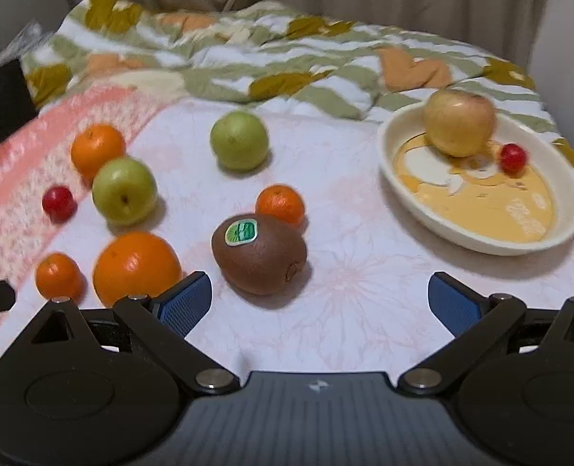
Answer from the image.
Comparing the kiwi seen at column 259, row 253 with the spot at column 248, row 150, the nearer to the camera is the kiwi seen at column 259, row 253.
Comparing the spot at column 176, row 299 with the apple seen at column 459, row 120, the nearer to the camera is the spot at column 176, row 299.
Comparing the bowl seen at column 563, row 227 with the red fruit seen at column 512, row 157, the nearer to the camera is the bowl.
Comparing the spot at column 296, row 360 with the spot at column 391, row 269, the nearer to the camera is the spot at column 296, row 360.
